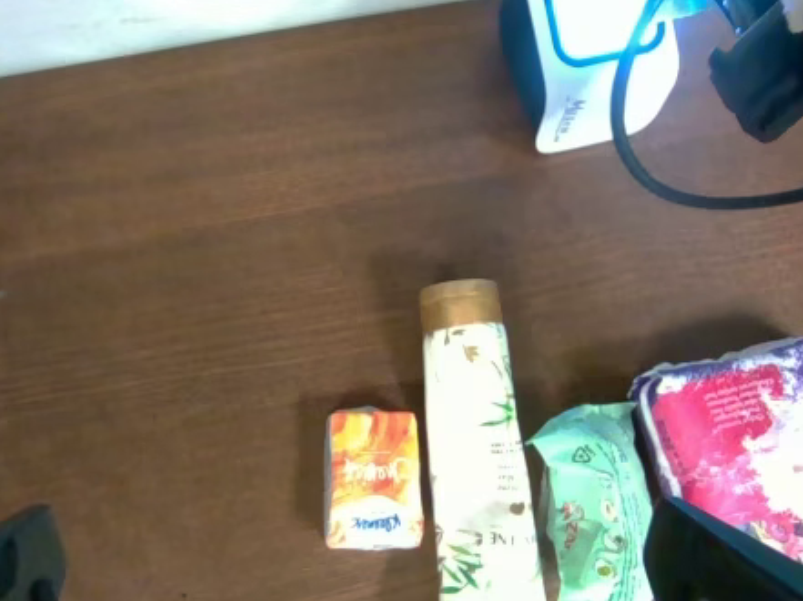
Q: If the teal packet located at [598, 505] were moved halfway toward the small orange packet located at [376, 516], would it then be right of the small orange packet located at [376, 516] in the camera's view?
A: yes
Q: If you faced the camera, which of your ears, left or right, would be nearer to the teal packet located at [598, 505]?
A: left
